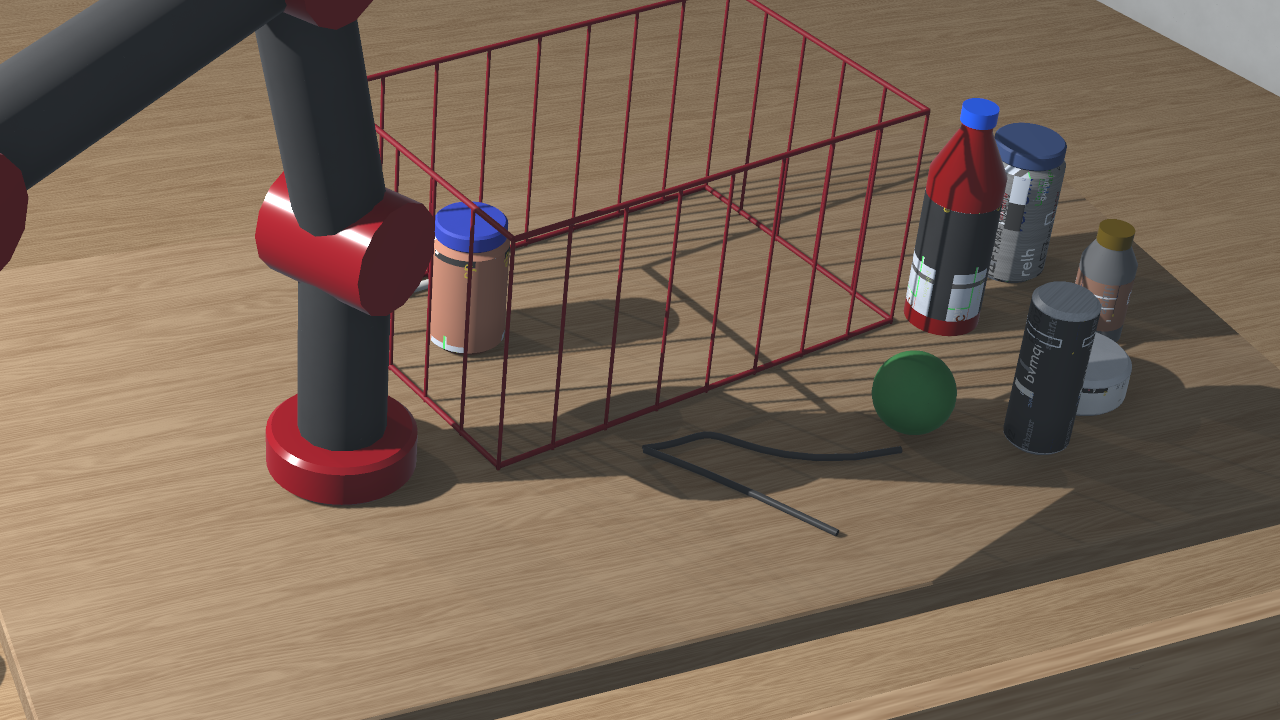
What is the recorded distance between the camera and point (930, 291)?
193.1 cm

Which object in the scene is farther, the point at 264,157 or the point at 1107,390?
the point at 264,157

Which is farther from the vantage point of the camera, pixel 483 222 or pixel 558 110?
pixel 558 110

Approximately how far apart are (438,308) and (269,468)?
0.704 ft

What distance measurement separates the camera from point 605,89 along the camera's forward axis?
4.161 metres

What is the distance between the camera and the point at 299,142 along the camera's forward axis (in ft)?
4.983

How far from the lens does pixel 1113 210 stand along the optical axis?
12.988 feet

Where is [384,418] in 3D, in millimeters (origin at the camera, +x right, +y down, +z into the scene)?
(-188, 43, 1701)

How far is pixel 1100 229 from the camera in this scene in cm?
191.6

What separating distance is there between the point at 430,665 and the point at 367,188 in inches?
12.79

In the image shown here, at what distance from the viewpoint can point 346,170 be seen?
1538 mm

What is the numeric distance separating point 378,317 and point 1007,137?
628 mm

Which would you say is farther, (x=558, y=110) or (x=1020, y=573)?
(x=558, y=110)

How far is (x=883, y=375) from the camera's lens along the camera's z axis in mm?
1800

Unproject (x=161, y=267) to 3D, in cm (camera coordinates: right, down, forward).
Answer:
(-40.0, -7.7, 193.0)

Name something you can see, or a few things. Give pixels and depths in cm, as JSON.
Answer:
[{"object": "bottle", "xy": [1110, 273], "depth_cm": 191.8}, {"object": "can", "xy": [1051, 367], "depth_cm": 176.8}]

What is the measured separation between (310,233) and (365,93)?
4.63 inches

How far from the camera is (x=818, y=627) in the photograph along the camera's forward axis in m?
1.649
